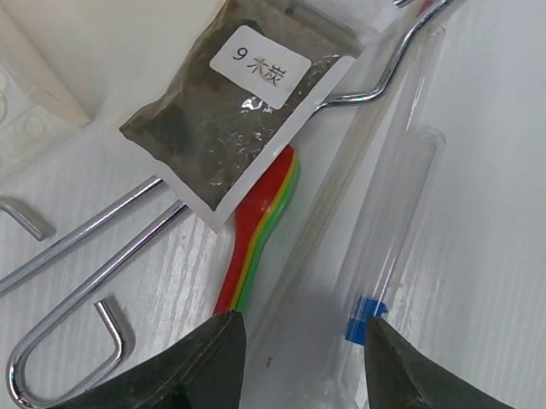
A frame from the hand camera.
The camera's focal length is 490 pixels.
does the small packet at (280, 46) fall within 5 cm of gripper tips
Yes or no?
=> no
